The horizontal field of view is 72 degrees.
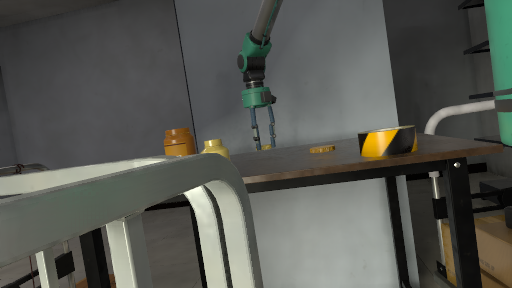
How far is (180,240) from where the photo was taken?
303.9cm

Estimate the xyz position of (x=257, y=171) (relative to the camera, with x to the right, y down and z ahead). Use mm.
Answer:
(4, 73, 939)

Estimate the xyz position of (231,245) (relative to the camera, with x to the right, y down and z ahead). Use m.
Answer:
(-0.026, 0.106, 0.370)

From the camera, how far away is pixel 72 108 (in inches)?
184.33

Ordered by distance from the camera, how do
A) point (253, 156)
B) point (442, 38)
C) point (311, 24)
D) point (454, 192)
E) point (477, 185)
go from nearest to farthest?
point (454, 192) < point (253, 156) < point (311, 24) < point (477, 185) < point (442, 38)

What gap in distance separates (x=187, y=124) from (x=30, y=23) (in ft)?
8.307

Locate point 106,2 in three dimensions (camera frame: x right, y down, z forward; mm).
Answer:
(-1888, -1787, 4481)

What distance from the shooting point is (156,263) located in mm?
2552

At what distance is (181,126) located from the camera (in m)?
4.453

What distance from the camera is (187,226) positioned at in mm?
3482

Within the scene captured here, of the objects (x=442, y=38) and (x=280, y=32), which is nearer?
(x=280, y=32)

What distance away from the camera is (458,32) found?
12.670 ft

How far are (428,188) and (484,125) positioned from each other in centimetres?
101.4

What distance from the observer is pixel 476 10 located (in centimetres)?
363.9

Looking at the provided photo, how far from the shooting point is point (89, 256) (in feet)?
3.156

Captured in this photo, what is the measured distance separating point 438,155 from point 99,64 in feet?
15.139

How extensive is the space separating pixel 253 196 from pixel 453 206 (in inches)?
42.16

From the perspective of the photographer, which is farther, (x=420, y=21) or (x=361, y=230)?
(x=420, y=21)

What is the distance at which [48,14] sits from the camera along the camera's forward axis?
15.034 ft

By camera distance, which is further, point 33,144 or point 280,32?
point 33,144

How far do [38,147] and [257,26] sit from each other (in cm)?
474.4

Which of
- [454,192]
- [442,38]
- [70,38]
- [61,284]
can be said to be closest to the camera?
[454,192]

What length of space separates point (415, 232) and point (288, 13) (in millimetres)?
1686
